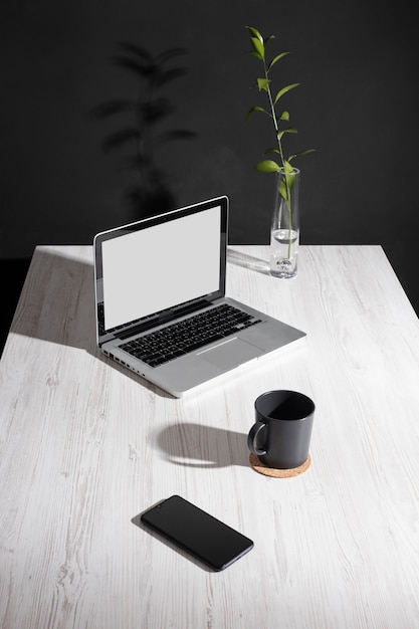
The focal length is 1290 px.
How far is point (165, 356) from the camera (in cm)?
215.0
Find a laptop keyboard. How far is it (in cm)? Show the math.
Location: (189, 335)
Edges: (131, 354), (259, 319)
Size in the image = sqrt((259 - 131)^2 + (354 - 319)^2) = 133 px
True size ≈ 23.0 cm
Distance from the camera = focal length * true size / size in the image = 1290 * 23.0 / 133 = 223.1 cm
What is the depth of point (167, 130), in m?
2.625
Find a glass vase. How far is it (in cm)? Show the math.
Location: (285, 225)
Edges: (282, 276), (287, 173)
Size in the image = sqrt((287 - 282)^2 + (276 - 173)^2) = 103 px
True size ≈ 20.1 cm
Distance from the camera = focal length * true size / size in the image = 1290 * 20.1 / 103 = 251.7 cm
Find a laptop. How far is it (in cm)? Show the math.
Location: (178, 300)
Edges: (122, 226), (230, 371)
Size in the image = sqrt((230 - 122)^2 + (371 - 226)^2) = 181 px
True size ≈ 31.1 cm
Distance from the camera = focal length * true size / size in the image = 1290 * 31.1 / 181 = 221.7 cm
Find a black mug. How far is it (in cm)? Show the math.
Location: (281, 429)
Edges: (275, 467), (287, 391)
Size in the image = sqrt((287 - 275)^2 + (467 - 391)^2) = 77 px
True size ≈ 11.3 cm
Distance from the camera = focal length * true size / size in the image = 1290 * 11.3 / 77 = 189.3 cm
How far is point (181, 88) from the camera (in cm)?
258.9
